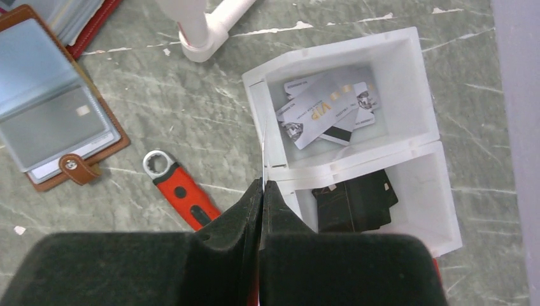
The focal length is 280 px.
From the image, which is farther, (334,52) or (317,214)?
(317,214)

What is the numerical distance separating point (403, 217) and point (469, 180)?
0.400 ft

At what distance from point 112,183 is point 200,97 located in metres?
0.136

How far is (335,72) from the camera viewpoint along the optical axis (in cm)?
33.9

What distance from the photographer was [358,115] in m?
0.348

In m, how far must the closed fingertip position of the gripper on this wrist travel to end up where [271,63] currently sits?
0.161

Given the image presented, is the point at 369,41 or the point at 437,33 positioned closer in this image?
the point at 369,41

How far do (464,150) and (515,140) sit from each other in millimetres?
84

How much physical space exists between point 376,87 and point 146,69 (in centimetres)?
27.7

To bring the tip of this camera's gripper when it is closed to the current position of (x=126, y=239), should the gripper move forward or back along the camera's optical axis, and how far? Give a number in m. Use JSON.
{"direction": "back", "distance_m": 0.116}

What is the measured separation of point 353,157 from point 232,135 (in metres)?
0.140

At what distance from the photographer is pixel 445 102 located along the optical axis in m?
0.380

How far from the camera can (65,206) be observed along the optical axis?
29.5 cm

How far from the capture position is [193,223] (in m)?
0.307

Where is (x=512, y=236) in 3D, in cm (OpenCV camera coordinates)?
(35.5, 12.7, 40.9)

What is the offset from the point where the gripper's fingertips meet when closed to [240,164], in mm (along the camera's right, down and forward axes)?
(-35, -3, 180)

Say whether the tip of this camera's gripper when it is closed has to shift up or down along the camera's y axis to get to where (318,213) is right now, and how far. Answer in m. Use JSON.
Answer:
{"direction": "down", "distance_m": 0.058}

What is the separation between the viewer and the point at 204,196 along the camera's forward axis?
0.310 m

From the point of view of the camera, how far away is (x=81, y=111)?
0.285 meters

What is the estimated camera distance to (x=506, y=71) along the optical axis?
393 millimetres

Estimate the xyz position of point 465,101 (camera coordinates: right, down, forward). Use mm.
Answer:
(269, -71, 386)

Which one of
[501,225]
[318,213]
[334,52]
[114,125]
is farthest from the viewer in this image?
[501,225]

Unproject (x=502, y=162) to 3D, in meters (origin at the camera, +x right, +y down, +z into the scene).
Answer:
(0.333, 0.015, 0.401)

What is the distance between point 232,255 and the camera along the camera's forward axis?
0.139 feet

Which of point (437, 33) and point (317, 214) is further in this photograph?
point (437, 33)

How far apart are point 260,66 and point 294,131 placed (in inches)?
3.45

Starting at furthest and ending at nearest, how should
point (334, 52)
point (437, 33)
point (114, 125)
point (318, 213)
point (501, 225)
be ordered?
point (501, 225) > point (437, 33) > point (318, 213) > point (114, 125) > point (334, 52)
